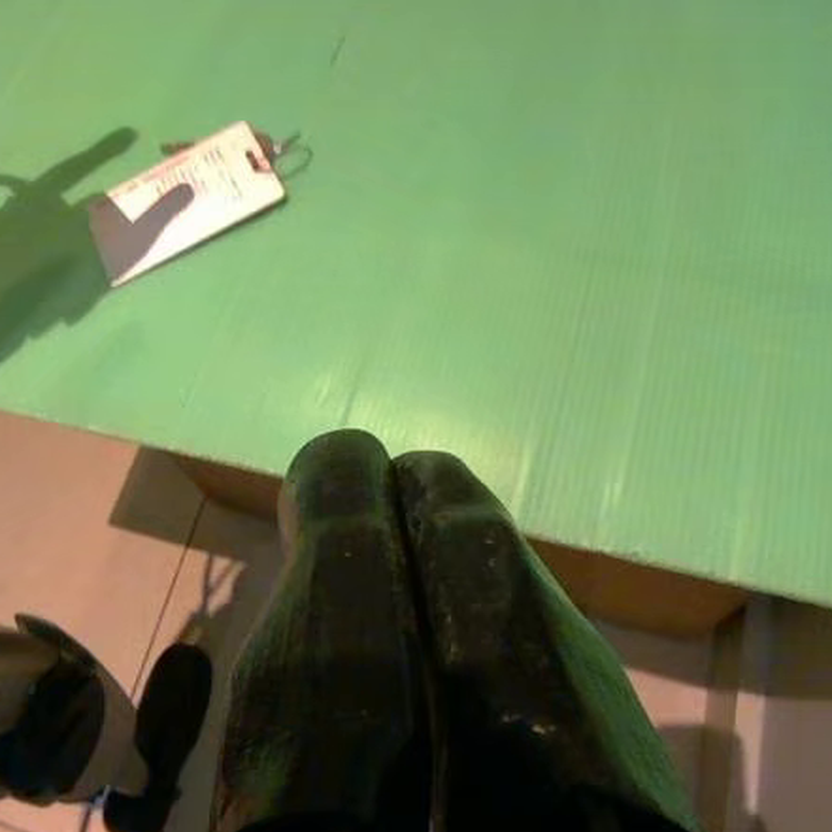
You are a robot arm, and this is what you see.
length the tag located at (214,183) please
Round it.
=> 3 inches
At what distance from the camera does the tag located at (214,183) appear? Round it.
=> 13 inches
